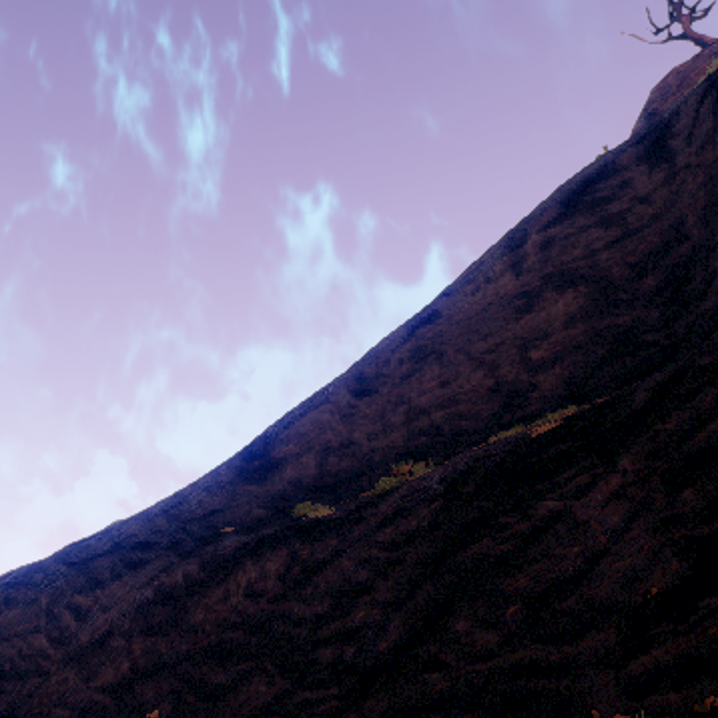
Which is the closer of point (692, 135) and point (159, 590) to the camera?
point (159, 590)

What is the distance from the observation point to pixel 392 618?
7.32 meters

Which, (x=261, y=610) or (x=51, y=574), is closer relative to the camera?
(x=261, y=610)

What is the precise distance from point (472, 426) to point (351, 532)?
372 cm

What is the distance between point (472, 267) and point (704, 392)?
10394 mm

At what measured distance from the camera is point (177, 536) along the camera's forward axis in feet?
42.8

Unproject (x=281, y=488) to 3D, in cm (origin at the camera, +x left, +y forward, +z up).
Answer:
(173, 1373, -285)

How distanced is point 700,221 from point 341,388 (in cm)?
794

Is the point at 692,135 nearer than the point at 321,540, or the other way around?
the point at 321,540

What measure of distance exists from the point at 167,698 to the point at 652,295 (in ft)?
33.8

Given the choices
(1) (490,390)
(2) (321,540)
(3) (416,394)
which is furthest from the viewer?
(3) (416,394)

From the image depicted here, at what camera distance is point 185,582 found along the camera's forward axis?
34.8 ft

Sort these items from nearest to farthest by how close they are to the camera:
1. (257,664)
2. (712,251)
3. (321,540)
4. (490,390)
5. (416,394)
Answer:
1. (257,664)
2. (321,540)
3. (712,251)
4. (490,390)
5. (416,394)

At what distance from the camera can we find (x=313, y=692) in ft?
23.1

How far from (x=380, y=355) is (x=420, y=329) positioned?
1150 millimetres

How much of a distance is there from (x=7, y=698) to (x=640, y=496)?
10326 mm

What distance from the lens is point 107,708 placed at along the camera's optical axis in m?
8.88

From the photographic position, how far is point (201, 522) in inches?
521

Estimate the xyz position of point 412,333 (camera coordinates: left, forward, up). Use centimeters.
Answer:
(-121, 1609, 56)

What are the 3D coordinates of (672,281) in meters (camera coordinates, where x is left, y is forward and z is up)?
(-5.23, 11.82, 1.26)

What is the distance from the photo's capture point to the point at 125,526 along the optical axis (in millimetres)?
14953

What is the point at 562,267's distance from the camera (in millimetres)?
13774

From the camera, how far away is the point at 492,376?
43.3ft
